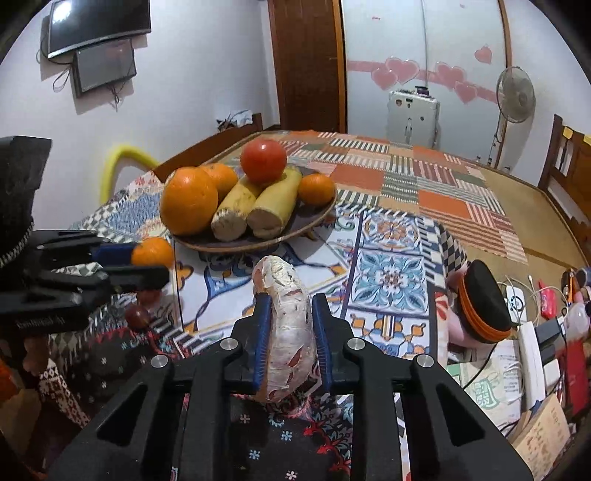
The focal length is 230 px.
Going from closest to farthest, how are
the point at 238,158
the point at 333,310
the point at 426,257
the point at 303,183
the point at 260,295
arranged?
1. the point at 260,295
2. the point at 333,310
3. the point at 426,257
4. the point at 303,183
5. the point at 238,158

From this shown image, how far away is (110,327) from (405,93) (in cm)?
183.9

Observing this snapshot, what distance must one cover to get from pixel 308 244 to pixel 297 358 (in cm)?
13.6

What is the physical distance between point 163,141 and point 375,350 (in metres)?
1.725

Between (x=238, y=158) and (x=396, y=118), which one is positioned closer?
(x=238, y=158)

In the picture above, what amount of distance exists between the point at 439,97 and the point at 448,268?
1907 millimetres

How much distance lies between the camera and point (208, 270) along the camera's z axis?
204 millimetres

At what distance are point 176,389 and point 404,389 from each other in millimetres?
81

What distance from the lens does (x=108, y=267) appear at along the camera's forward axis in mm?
109

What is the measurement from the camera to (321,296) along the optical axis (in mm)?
113

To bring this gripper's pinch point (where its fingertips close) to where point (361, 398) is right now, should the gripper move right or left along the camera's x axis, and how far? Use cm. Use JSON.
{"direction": "right", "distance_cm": 2.0}

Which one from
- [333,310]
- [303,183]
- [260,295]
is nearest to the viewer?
[260,295]

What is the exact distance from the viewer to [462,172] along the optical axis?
30.94 inches

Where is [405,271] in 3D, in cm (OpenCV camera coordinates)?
(10.3, 2.2, 18.2)

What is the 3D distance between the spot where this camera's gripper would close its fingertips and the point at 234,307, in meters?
0.062

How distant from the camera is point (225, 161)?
0.973 m

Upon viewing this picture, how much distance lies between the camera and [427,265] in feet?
0.601

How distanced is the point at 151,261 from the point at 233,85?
92.08 inches

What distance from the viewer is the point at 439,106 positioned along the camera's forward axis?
1248mm

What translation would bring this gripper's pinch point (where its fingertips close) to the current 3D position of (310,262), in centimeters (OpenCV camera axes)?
(1.8, -2.1, 7.4)

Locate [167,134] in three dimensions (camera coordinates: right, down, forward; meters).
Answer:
(-0.865, -0.797, 1.331)

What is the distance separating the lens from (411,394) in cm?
5.9

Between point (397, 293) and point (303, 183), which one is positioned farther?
point (303, 183)

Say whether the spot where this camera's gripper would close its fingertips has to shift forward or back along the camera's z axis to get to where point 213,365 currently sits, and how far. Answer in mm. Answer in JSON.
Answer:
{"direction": "back", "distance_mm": 62}

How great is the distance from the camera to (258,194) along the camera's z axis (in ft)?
0.763

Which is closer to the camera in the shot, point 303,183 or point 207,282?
point 207,282

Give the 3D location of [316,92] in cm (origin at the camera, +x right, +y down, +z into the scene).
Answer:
(32.1, -178.2, 221.4)
